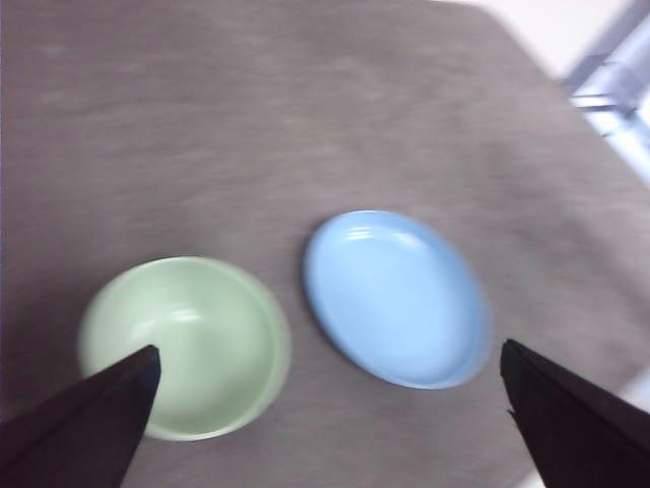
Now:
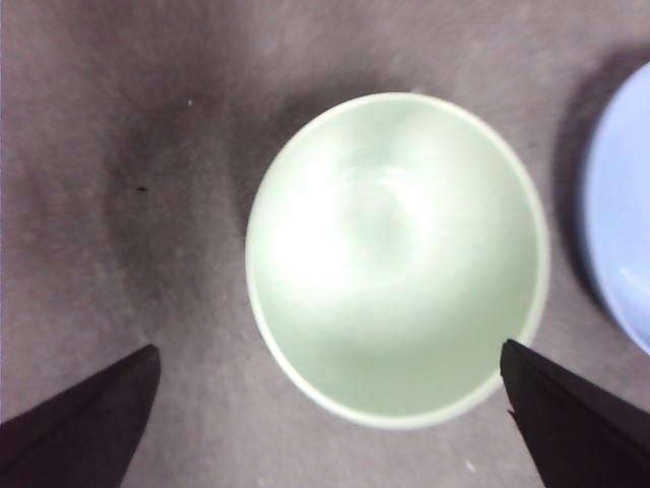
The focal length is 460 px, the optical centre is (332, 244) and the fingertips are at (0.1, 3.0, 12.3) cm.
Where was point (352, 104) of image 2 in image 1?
[144, 266]
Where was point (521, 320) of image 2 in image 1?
[268, 373]
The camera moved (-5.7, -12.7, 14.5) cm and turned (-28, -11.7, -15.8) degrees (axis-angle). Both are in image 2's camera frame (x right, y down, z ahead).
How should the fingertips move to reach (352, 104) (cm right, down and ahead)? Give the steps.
In image 1: (144, 266)
Lens distortion: small
With the camera's turn undone = (144, 266) rotated by (28, 11.7, 15.8) degrees = (265, -10)
Shift in y = -10 − 104 = -114 px
Pixels from centre = -10 − 244 = -254 px
Depth = (focal length × move down − pixels from centre × move ahead) / shift = (460 × (-12.7) − (-254) × 14.5) / (-114) = (-5842 − (-3683)) / (-114) = -2159 / (-114) = 18.9 cm
Right of the camera = (x − centre x) × depth / focal length = (352 − 332) × 18.9 / 460 = 0.8 cm
Down from the camera = (y − centre y) × depth / focal length = (104 − 244) × 18.9 / 460 = -5.8 cm
Offset = (right, down, depth) − fingertips = (0.8, -5.8, 18.9) − (0.1, 3.0, 12.3) = (0.7, -8.8, 6.6) cm
Between the fingers? no
